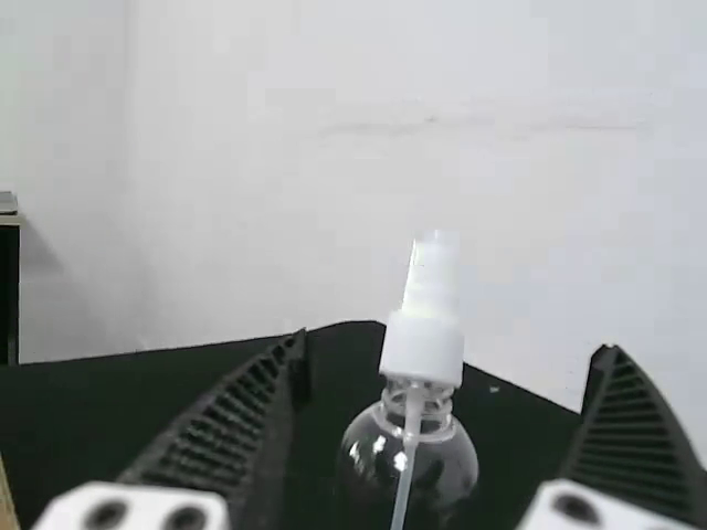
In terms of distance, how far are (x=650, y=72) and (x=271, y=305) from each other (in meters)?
0.50

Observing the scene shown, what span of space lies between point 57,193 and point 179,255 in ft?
1.70

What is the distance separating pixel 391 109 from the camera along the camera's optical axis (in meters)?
0.51

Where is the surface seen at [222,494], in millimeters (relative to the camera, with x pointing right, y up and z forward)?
(-21, -39, 84)

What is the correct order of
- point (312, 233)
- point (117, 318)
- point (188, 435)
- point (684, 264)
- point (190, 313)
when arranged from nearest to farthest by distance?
point (188, 435)
point (684, 264)
point (312, 233)
point (190, 313)
point (117, 318)

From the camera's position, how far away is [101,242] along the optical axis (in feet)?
3.50

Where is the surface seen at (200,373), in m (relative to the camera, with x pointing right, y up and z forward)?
(-0.105, -0.082, 0.361)

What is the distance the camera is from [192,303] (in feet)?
2.76

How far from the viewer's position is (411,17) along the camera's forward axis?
0.48 meters

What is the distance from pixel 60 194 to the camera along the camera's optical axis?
1155 mm

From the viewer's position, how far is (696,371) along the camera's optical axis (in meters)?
0.33

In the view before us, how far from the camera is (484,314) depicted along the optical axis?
448 mm

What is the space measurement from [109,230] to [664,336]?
981 mm

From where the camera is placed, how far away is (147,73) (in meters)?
0.85

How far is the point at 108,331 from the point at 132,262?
0.23 metres

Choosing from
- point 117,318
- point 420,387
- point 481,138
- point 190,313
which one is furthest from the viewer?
point 117,318

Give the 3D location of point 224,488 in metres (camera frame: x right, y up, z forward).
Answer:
(-0.021, -0.038, 0.085)

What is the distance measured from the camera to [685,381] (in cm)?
33.8

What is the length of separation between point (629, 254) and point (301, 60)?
1.361 feet

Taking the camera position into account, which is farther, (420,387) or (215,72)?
(215,72)

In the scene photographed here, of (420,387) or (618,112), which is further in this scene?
(618,112)

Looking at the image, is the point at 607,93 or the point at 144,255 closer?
the point at 607,93

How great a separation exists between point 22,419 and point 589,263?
0.39 meters
